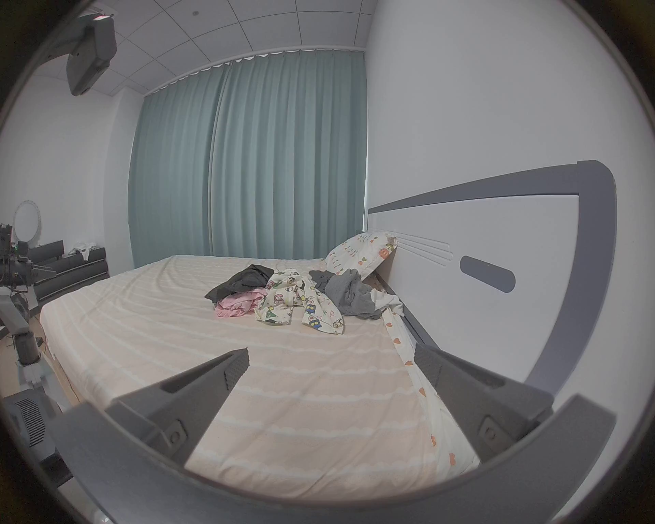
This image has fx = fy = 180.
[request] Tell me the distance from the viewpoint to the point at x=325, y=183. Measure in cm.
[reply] ~170.9cm
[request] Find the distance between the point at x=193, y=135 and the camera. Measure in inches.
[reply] ~58.7in
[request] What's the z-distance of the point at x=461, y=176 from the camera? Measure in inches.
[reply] ~13.3in
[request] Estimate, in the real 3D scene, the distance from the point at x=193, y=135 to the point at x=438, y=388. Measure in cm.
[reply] ~268.8cm
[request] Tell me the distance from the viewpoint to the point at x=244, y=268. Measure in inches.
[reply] ~47.9in
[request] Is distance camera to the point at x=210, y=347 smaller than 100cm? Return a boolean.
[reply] true
